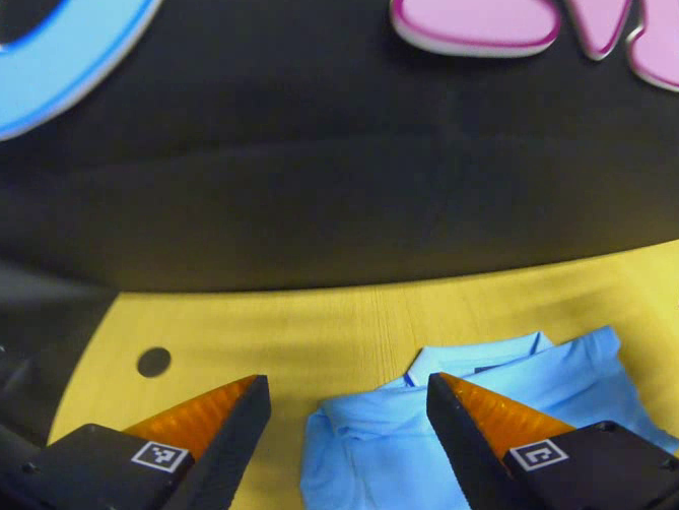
> Can you measure pixel (596,346) to the wooden table at pixel (329,342)? Round it.
32cm.
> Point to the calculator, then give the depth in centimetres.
I don't see a calculator.
> In this picture, how far from the camera is the light blue shirt at pixel (380,472)? Round it.
23cm.
